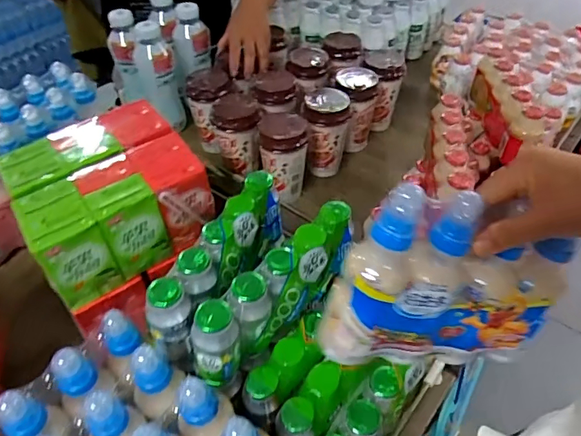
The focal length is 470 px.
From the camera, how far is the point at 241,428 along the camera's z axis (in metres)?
0.37

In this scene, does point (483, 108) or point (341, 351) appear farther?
point (483, 108)

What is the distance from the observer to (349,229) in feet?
1.70

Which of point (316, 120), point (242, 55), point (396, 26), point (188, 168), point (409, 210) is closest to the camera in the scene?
point (409, 210)

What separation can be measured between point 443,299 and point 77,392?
335mm

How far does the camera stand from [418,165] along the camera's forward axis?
2.369 feet

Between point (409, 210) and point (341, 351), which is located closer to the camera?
point (409, 210)

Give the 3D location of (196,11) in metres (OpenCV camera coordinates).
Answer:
(-0.174, -0.382, 0.869)

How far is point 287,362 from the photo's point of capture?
48.8cm

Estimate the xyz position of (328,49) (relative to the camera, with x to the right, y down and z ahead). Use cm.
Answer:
(7.2, -31.8, 88.5)

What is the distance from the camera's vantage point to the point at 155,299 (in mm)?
426

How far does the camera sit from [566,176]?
330mm

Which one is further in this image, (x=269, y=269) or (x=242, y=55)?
(x=242, y=55)

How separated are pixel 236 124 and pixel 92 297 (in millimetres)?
336

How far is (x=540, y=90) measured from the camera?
33.35 inches

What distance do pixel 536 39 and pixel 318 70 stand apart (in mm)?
493

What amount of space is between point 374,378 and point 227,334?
0.16 metres

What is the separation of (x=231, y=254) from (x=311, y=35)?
73.1 centimetres

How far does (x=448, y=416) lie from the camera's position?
2.342ft

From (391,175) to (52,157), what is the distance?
0.55m

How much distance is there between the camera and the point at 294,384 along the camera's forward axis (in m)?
0.48

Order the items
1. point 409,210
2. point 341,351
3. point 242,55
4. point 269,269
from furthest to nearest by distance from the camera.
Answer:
point 242,55 → point 269,269 → point 341,351 → point 409,210

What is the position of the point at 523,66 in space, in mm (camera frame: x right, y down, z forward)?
(456, -296, 905)
